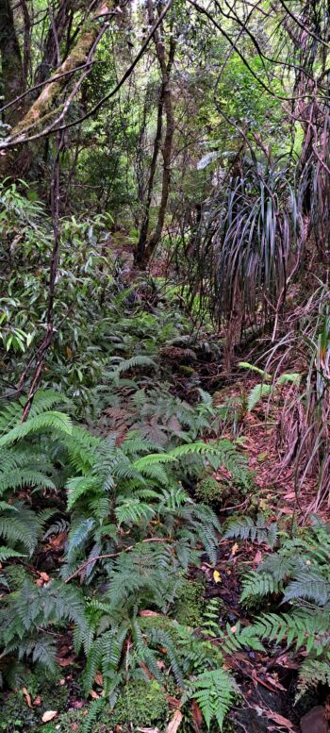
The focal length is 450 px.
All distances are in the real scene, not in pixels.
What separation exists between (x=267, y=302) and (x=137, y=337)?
159 centimetres

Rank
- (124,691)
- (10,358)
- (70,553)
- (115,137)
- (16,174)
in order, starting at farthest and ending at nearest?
(115,137) → (16,174) → (10,358) → (70,553) → (124,691)

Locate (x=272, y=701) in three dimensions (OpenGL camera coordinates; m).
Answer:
(0.41, -1.27, -1.71)

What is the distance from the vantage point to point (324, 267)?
325cm

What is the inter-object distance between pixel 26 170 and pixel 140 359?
2.12 m

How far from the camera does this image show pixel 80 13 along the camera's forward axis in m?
4.46

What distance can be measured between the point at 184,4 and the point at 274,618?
490 cm

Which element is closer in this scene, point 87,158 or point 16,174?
point 16,174

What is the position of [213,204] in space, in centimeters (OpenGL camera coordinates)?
(41, 137, -382)

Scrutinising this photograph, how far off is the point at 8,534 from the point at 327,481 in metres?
1.62

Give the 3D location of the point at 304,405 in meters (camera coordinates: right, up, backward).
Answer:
(0.82, -0.23, -2.65)

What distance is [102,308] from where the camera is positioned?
3225 millimetres

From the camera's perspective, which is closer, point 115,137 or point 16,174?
point 16,174

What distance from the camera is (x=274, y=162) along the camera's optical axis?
3.71m

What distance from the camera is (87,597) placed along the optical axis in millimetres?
1929

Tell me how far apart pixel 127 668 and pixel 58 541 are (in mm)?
764

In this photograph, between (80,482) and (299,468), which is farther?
(299,468)

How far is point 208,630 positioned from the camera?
1882 millimetres

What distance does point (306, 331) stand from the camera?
2.96 meters

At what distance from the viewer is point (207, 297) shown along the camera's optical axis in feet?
13.3

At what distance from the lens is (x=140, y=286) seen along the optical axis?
5.40 metres

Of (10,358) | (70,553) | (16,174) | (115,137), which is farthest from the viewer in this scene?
(115,137)

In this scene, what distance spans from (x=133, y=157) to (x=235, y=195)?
3.45 metres
